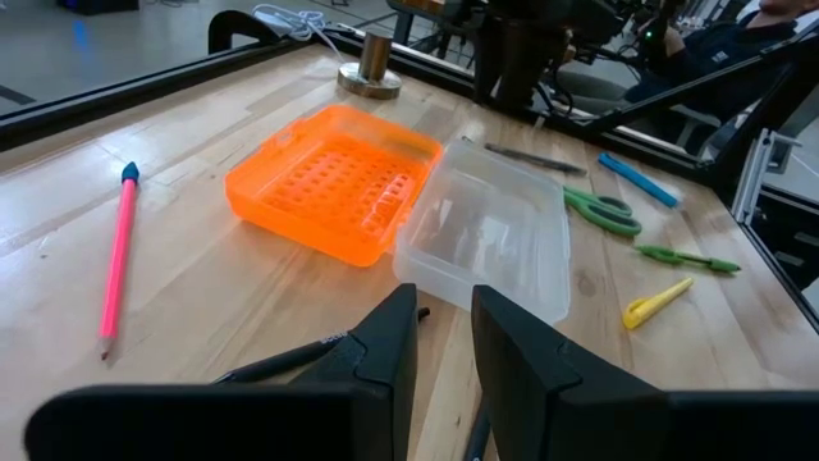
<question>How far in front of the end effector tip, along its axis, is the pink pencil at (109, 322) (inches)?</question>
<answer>around 3.8 inches</answer>
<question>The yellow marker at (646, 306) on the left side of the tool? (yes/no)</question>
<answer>no</answer>
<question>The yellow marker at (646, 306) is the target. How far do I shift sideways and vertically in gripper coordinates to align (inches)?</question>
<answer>right: 7.6 inches, down: 5.0 inches</answer>
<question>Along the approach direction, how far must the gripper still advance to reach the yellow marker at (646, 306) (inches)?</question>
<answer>around 8.7 inches</answer>
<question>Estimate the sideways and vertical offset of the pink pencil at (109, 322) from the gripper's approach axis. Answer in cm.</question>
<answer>left: 17.6 centimetres, down: 6.6 centimetres</answer>
